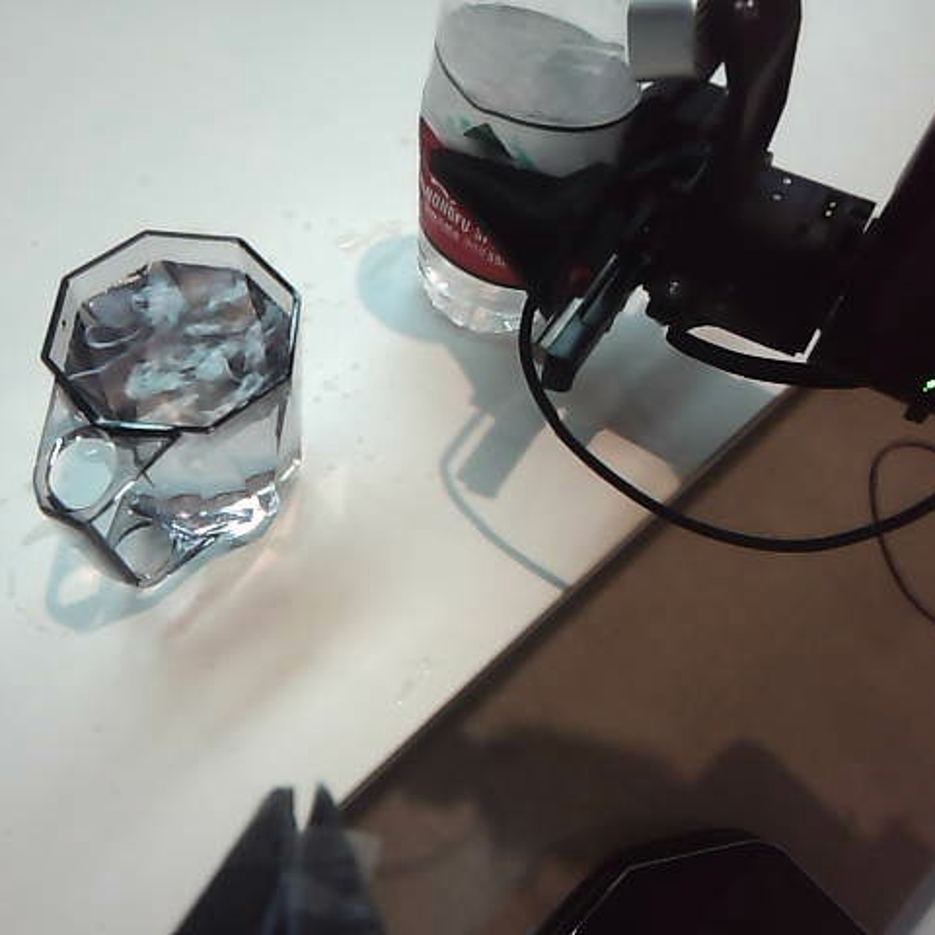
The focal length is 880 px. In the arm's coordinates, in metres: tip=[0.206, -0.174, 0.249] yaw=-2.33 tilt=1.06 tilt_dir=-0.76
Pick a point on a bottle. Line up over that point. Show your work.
Bottle: at (532, 88)
Where the gripper would land: below the picture
Gap right in the picture ≈ 0.054 m
Gap up in the picture ≈ 0.245 m
Picture right, in the arm's axes = (cos(yaw), sin(yaw)) = (cos(-2.33), sin(-2.33)) = (-0.688, -0.725)
Picture up, in the arm's axes = (-sin(yaw), cos(yaw)) = (0.725, -0.688)
Move = gap right × picture right + gap up × picture up = 0.054 × (-0.688, -0.725) + 0.245 × (0.725, -0.688) = (0.140, -0.208) m
New position = tip + move = (0.206, -0.174) + (0.140, -0.208) = (0.346, -0.382) m
Length of the move = √(0.140² + (-0.208)²) = 0.251 m
Lined up already (within 0.02 m)? 0.251 ≥ 0.02, so no
